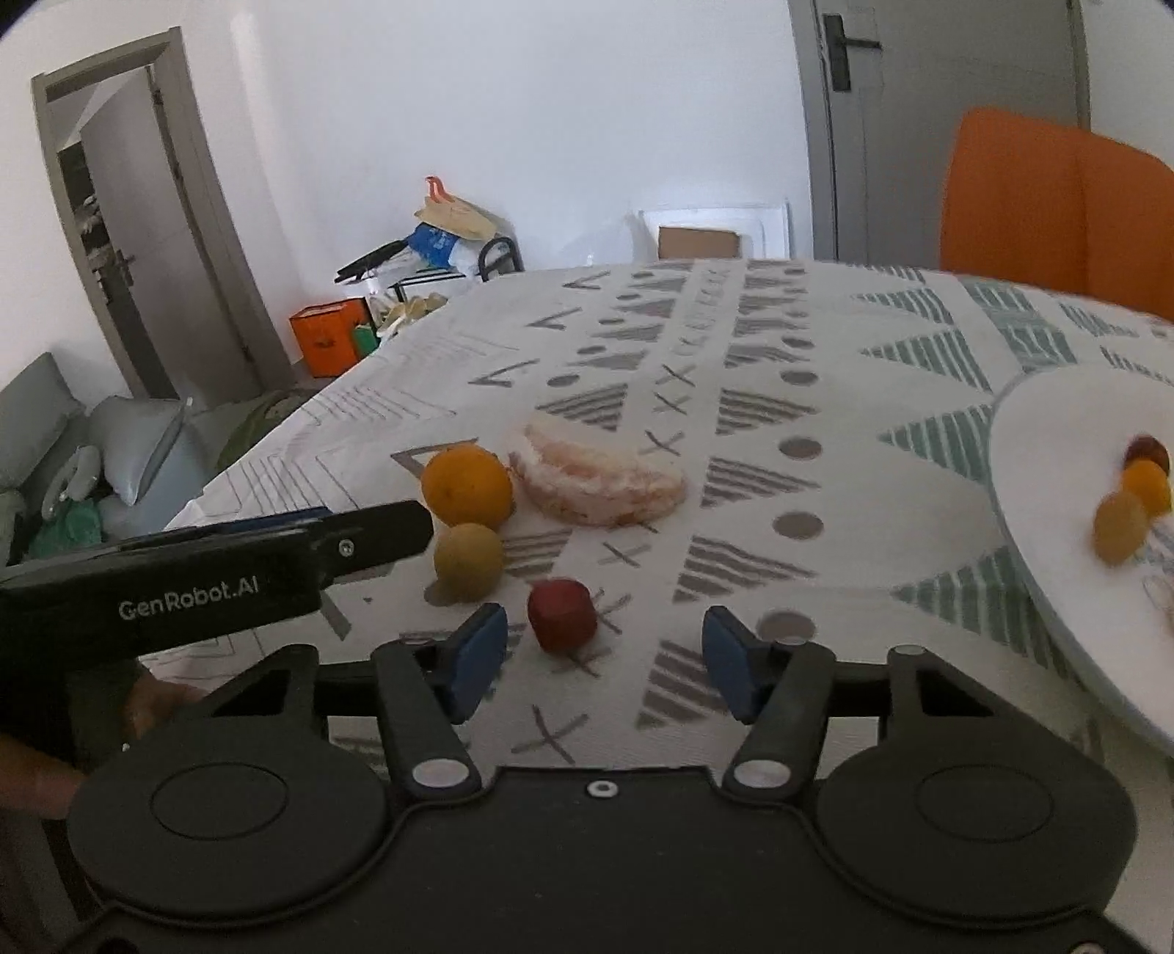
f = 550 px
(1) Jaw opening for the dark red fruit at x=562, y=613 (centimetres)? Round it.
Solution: 2 cm.
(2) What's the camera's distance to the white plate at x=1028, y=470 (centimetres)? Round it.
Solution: 15 cm.
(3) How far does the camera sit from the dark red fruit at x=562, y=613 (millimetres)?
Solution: 163 mm.
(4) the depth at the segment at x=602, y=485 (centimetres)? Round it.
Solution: 20 cm.
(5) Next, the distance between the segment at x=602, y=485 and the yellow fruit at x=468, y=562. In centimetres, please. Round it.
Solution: 6 cm.
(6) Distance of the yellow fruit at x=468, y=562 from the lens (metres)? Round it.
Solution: 0.19 m.
